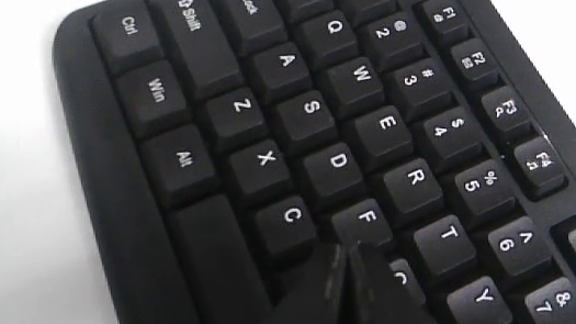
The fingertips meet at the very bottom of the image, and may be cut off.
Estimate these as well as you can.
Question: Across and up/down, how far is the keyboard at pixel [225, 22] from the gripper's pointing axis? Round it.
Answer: Left 4 cm / up 5 cm.

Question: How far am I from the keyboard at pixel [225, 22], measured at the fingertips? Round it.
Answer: Approx. 10 cm.

